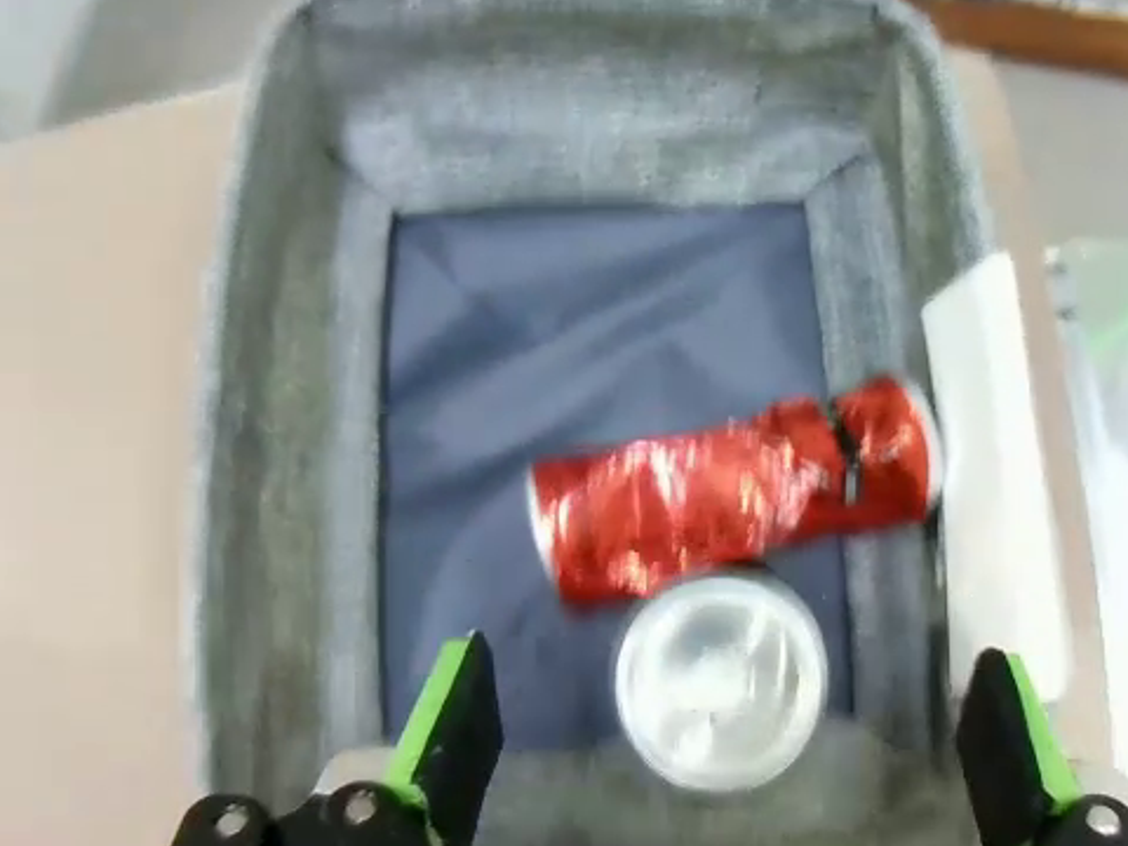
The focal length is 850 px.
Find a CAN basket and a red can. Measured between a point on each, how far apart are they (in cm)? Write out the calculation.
CAN basket: pixel (297, 358), depth: about 27.0 cm
Red can: pixel (732, 497), depth: about 25.3 cm
Offset in the image plane: about 15.2 cm
Depth offset = 27.0 - 25.3 = 1.7 cm
Total distance = sqrt(offset in the image plane^2 + depth offset^2) = sqrt(15.2^2 + 1.7^2) = 15.3 cm
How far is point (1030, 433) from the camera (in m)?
0.231
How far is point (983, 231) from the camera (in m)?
0.236
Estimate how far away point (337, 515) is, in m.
0.285
